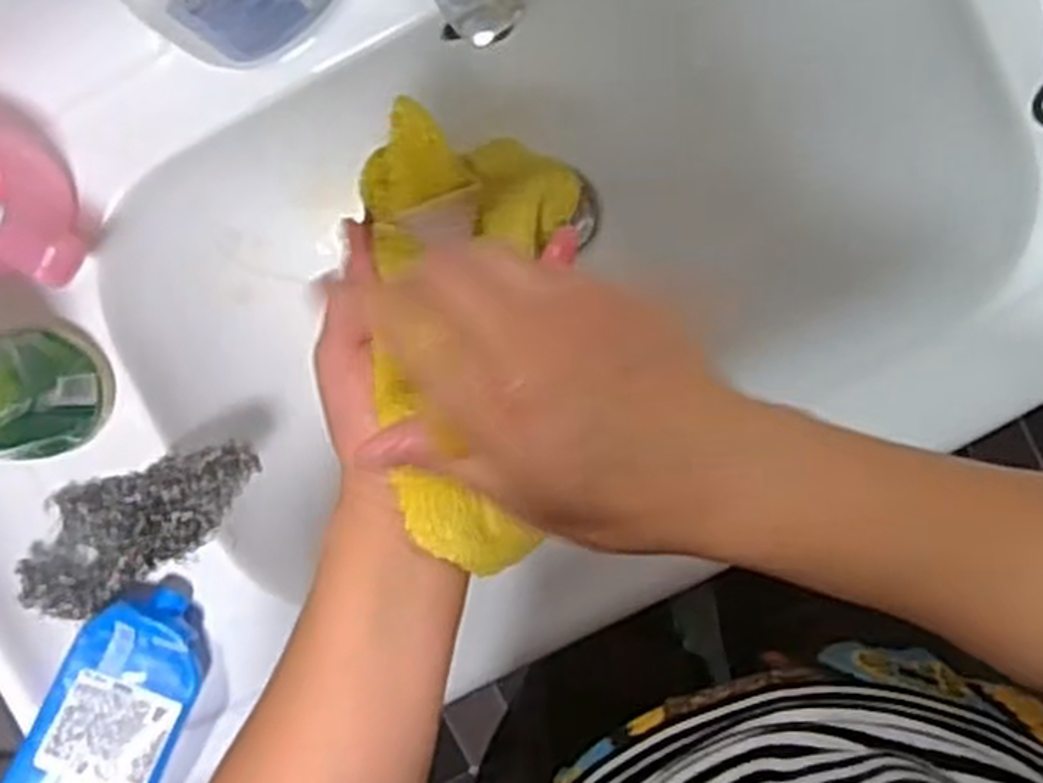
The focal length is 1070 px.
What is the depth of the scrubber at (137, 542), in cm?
62.9
